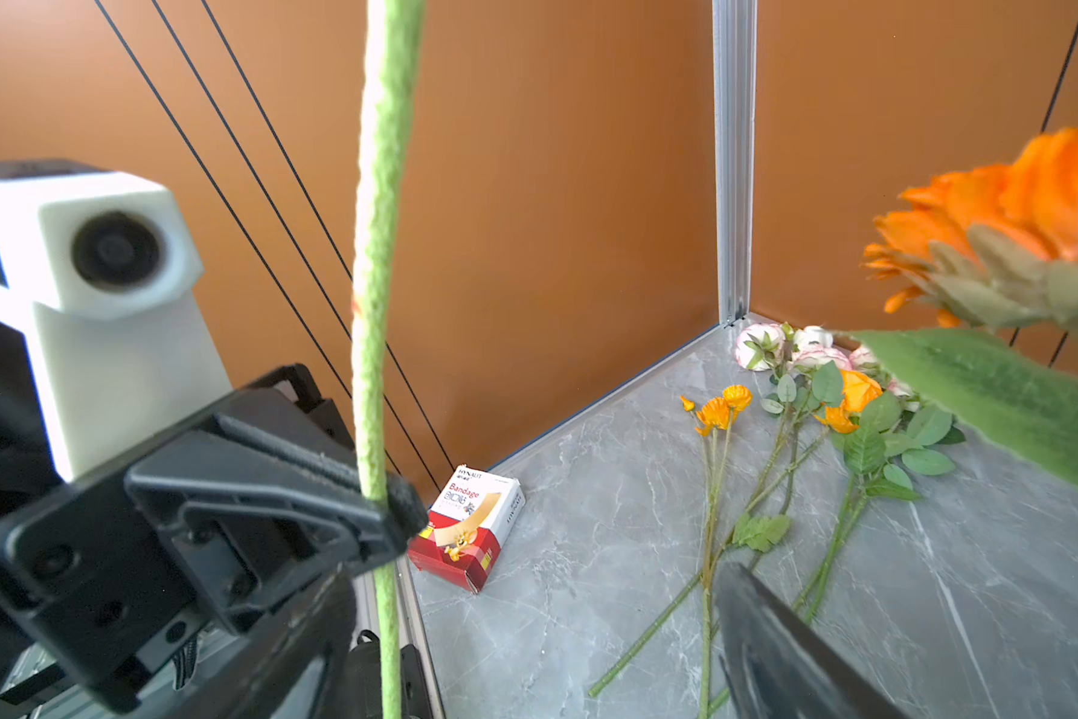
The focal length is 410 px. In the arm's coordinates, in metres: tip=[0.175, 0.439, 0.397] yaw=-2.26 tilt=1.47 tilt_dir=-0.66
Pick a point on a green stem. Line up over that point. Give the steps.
Green stem: pixel (389, 109)
Where the gripper would land: below the picture
Gap right in the picture ≈ 0.004 m
Gap up in the picture ≈ 0.019 m
Picture right, in the arm's axes = (cos(yaw), sin(yaw)) = (cos(-2.26), sin(-2.26)) = (-0.636, -0.772)
Picture up, in the arm's axes = (-sin(yaw), cos(yaw)) = (0.772, -0.636)
Move = gap right × picture right + gap up × picture up = 0.004 × (-0.636, -0.772) + 0.019 × (0.772, -0.636) = (0.012, -0.015) m
Target = tip + move = (0.175, 0.439) + (0.012, -0.015) = (0.187, 0.424) m
Length of the move = √(0.012² + (-0.015)²) = 0.019 m
Lined up already (within 0.02 m)? 0.019 < 0.02, so yes
